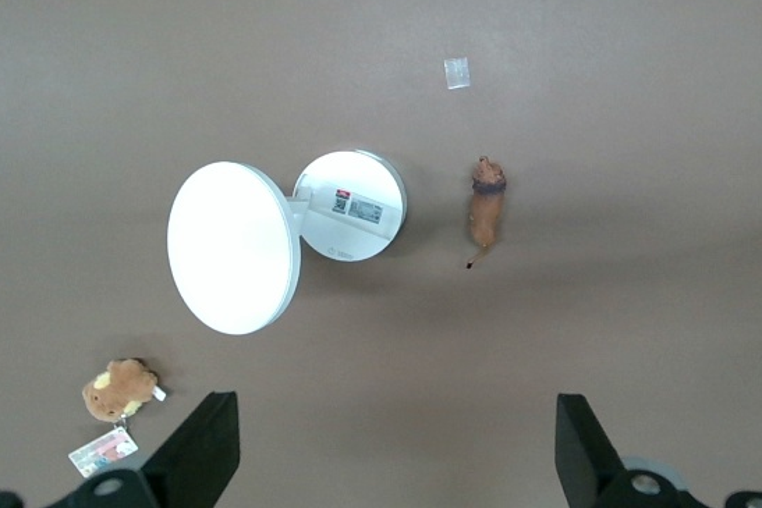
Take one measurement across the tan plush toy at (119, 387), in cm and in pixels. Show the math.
True size ≈ 6.3 cm
Opposite edges: (109, 365), (132, 414)
Size in the image = √((132 - 109)² + (414 - 365)²) = 54 px
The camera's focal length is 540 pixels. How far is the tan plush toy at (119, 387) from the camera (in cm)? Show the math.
Depth = focal length × true size / size in the image = 540 × 6.3 / 54 = 63.0 cm
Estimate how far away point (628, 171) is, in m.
0.569
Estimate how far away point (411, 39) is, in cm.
56.2
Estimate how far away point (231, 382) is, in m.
0.641
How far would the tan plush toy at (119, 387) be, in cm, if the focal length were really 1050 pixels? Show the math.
Depth = focal length × true size / size in the image = 1050 × 6.3 / 54 = 122.5 cm
